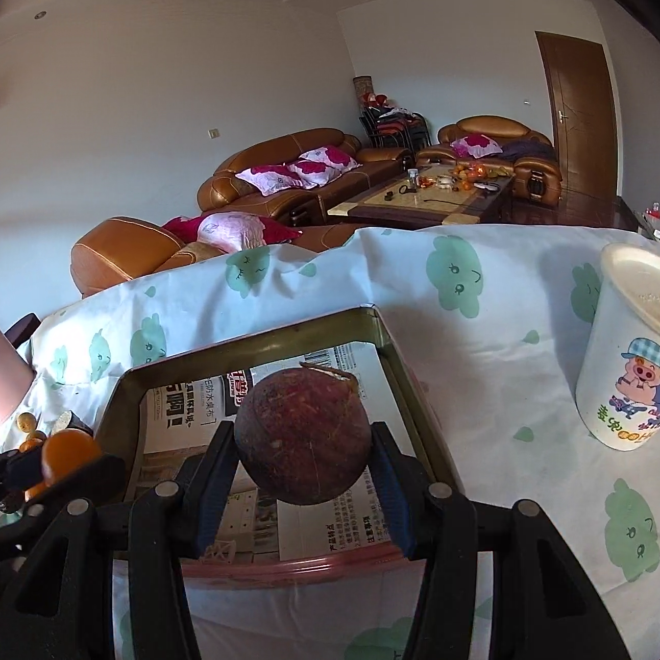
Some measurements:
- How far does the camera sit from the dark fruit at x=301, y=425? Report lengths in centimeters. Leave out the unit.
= 9.4
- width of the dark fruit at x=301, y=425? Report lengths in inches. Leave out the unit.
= 1.7
